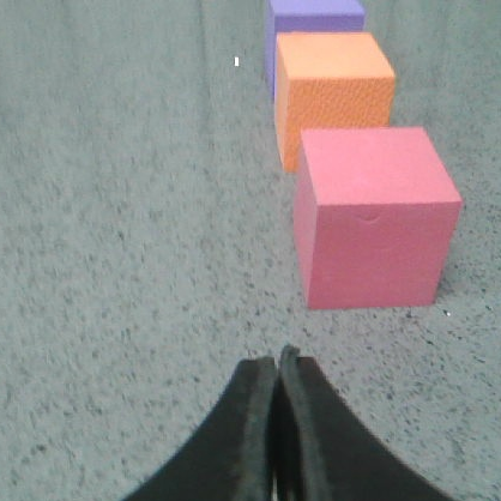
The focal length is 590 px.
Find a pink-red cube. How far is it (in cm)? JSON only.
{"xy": [376, 206], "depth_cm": 23.4}
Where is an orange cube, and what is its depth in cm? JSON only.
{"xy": [334, 74], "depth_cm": 32.2}
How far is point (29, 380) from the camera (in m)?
0.238
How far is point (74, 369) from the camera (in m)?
0.242
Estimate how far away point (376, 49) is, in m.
0.349
